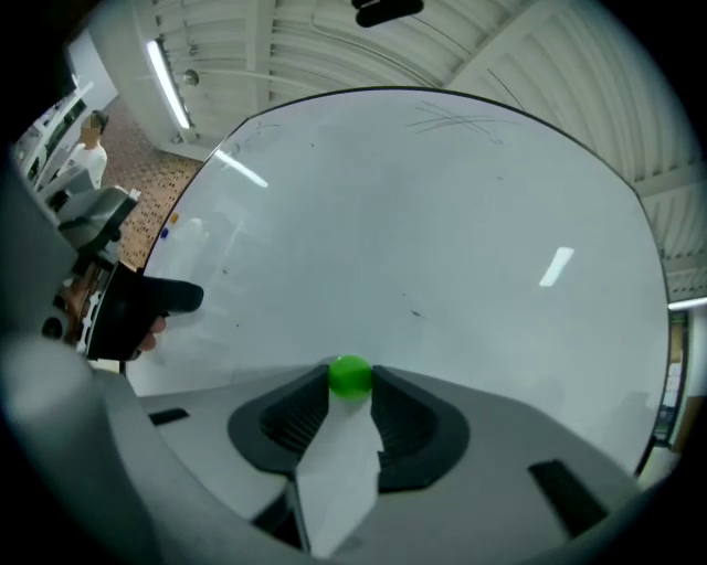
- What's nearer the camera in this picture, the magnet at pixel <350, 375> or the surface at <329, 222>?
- the magnet at pixel <350, 375>
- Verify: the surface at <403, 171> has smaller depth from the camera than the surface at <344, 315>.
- no
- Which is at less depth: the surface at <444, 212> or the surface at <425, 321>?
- the surface at <425, 321>
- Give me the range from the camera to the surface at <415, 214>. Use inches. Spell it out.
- five inches
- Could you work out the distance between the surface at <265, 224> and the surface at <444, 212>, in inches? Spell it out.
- seven inches
